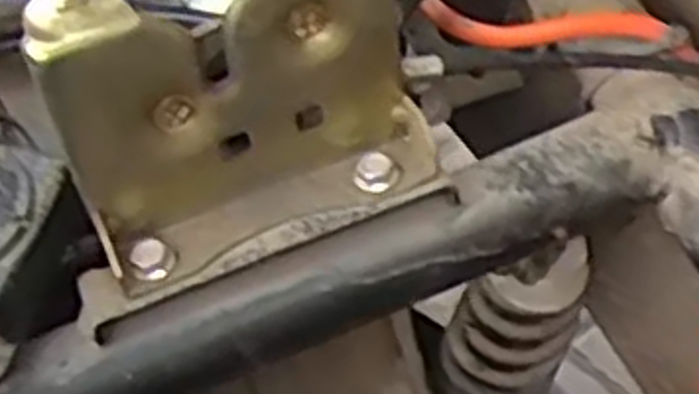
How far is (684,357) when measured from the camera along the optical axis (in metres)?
0.537

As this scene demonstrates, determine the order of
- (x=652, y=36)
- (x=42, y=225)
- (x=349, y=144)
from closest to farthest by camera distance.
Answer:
(x=42, y=225)
(x=349, y=144)
(x=652, y=36)

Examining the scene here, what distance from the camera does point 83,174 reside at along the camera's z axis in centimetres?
31.9

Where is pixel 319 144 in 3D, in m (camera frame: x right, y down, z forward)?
(-0.009, -0.015, 0.347)

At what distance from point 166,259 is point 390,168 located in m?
0.070

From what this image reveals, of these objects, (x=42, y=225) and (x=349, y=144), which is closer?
(x=42, y=225)

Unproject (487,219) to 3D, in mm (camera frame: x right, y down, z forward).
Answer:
(41, 7, 354)

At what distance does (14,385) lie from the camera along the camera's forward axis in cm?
32.2

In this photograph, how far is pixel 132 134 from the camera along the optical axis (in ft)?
1.040

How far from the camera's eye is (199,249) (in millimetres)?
335

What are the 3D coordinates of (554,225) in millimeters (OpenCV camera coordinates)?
(62, 9, 361)

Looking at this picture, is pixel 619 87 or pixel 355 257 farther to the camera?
pixel 619 87

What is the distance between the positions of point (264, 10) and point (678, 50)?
0.151 metres

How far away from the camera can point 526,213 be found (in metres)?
0.357

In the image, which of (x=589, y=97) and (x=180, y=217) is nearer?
(x=180, y=217)

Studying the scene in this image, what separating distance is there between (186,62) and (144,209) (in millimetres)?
50

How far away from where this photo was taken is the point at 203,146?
33.0cm

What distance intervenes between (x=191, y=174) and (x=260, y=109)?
2.7cm

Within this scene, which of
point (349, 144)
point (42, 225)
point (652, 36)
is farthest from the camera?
point (652, 36)

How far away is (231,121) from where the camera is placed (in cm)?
32.8

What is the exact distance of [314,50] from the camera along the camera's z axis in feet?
1.065

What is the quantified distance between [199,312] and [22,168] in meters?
0.063

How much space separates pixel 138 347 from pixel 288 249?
5.1 cm
